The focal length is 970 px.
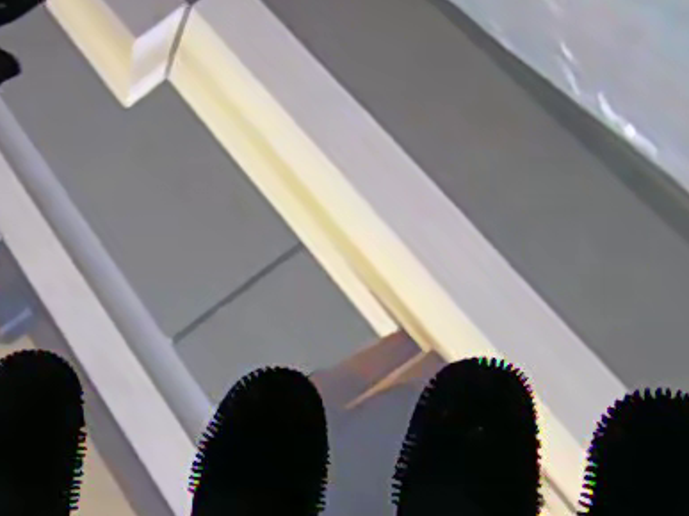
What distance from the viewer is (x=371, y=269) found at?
49.2cm

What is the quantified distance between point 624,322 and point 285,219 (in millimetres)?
166

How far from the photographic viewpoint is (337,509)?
1.480 feet

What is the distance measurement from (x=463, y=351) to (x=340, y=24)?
0.20 m

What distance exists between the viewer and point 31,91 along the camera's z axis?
0.56 metres

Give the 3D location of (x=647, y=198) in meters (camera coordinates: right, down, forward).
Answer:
(0.135, -0.028, 0.485)

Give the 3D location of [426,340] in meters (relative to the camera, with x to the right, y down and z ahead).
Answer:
(0.035, 0.039, 0.475)

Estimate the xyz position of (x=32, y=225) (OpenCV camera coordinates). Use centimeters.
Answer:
(-17.7, -1.9, 53.1)

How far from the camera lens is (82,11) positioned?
1.879ft

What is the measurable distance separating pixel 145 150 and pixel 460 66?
174mm

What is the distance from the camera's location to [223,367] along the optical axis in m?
0.48

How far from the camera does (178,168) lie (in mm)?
530

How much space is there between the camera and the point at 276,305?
19.40 inches

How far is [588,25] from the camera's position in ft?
1.41

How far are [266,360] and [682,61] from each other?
224mm

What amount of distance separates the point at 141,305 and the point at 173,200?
6.1cm

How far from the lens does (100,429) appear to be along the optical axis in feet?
1.59

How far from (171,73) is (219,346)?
0.17 meters
